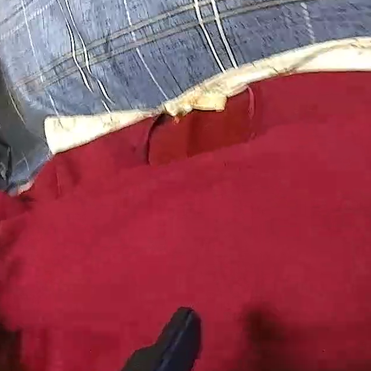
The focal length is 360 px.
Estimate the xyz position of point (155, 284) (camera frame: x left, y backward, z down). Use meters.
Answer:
(0.017, -0.188, 0.051)

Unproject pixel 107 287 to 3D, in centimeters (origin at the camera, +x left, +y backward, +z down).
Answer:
(4.8, -20.4, 5.7)

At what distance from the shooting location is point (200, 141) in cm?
27.3

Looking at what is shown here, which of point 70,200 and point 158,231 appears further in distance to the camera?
point 70,200

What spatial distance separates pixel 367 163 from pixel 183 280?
0.11 metres

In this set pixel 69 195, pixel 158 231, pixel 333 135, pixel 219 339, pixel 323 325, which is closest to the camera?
pixel 323 325

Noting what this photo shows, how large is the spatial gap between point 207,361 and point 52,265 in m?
0.14

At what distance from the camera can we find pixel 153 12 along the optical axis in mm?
302

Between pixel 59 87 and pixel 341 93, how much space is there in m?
0.31

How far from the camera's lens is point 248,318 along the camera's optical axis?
5.89 inches

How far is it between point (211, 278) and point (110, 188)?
0.456ft

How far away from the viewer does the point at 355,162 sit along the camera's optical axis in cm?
16.3

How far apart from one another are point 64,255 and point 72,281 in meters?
0.03

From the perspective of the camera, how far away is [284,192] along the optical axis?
177 millimetres

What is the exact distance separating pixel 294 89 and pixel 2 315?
280 mm

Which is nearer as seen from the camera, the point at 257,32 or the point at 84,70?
the point at 257,32

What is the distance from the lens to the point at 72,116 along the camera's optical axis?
0.41 meters

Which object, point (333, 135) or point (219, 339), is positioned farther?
point (333, 135)

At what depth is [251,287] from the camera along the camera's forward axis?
155 mm

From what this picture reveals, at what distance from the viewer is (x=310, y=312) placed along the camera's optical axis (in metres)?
0.14

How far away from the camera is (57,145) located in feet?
1.35

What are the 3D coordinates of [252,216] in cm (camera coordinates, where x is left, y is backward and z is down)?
(-3.3, -17.9, 1.6)

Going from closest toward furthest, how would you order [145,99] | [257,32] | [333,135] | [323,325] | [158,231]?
[323,325] < [333,135] < [158,231] < [257,32] < [145,99]
